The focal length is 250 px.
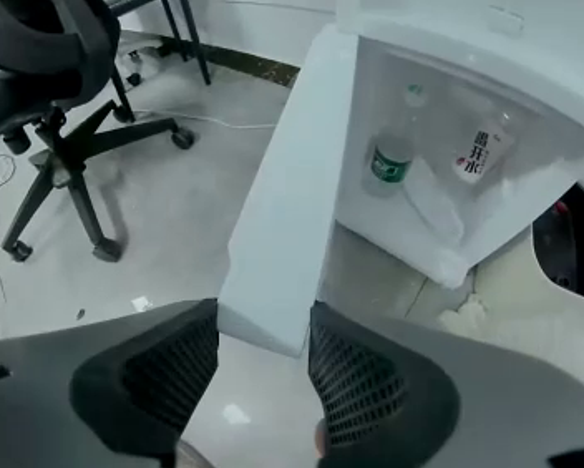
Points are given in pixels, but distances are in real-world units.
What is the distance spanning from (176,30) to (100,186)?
2.619 feet

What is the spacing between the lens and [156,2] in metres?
0.770

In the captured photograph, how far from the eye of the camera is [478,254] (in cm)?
38.9

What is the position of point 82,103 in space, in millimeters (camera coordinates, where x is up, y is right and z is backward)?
(252, -432, -363)

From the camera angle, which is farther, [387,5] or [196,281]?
[196,281]

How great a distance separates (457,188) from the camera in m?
0.397

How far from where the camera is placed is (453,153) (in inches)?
14.54

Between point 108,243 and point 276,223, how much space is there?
56.0 centimetres

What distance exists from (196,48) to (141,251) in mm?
721

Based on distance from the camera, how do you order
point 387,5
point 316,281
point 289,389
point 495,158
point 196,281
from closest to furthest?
1. point 316,281
2. point 387,5
3. point 495,158
4. point 289,389
5. point 196,281

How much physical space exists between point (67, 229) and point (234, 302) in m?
0.779

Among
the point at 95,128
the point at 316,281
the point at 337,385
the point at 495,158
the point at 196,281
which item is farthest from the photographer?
the point at 95,128

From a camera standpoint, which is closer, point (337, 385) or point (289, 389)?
point (337, 385)

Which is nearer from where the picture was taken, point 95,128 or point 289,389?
point 289,389

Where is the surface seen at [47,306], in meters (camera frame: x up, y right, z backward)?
(-0.219, -0.615, -0.476)

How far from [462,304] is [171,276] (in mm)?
597

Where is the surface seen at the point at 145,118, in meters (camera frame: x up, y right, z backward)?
(0.416, -0.549, -0.769)

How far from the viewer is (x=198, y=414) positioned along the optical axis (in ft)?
1.346

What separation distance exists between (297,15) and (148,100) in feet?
2.263

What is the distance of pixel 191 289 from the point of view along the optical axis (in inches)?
19.88

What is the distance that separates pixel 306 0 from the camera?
473mm

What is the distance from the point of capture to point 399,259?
498 millimetres

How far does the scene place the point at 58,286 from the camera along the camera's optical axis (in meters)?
0.500
